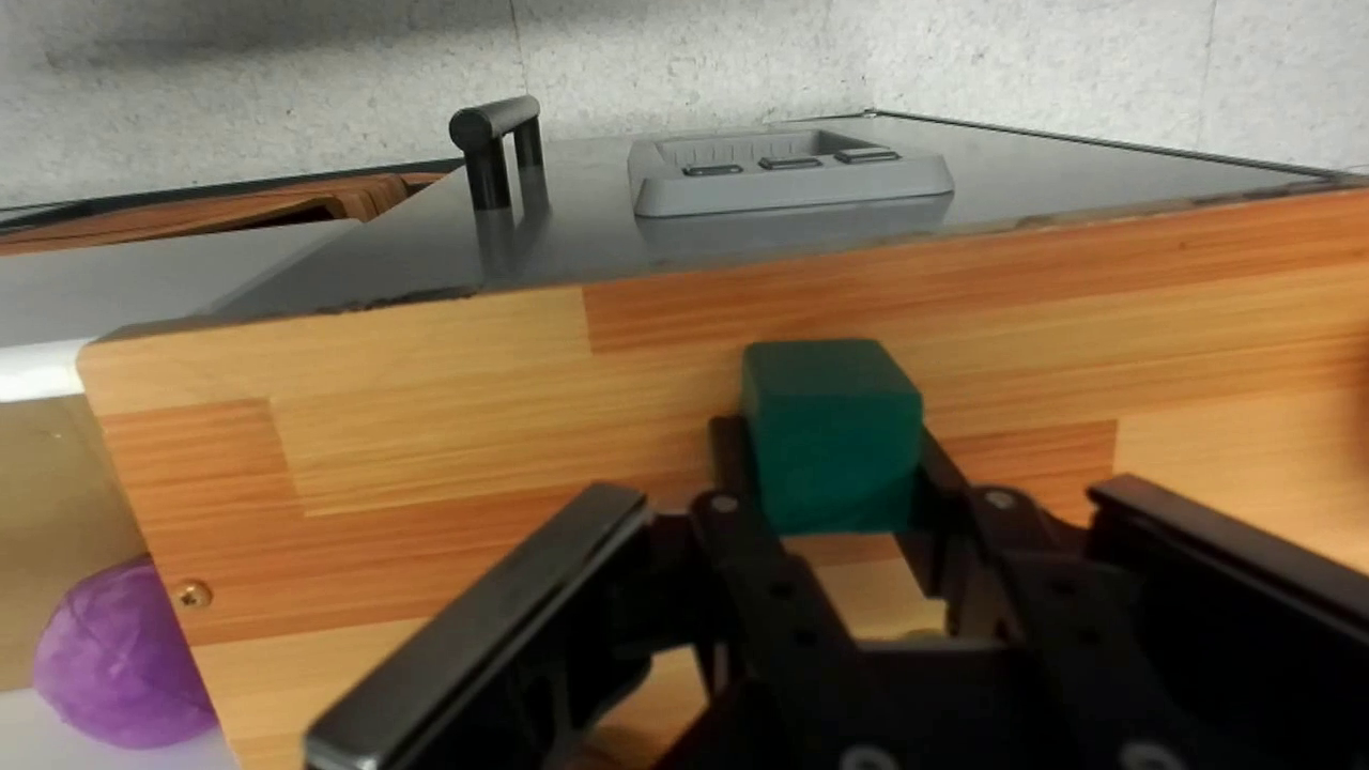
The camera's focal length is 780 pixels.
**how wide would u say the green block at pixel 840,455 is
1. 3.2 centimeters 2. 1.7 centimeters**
1

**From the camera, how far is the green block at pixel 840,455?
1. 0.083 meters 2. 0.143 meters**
2

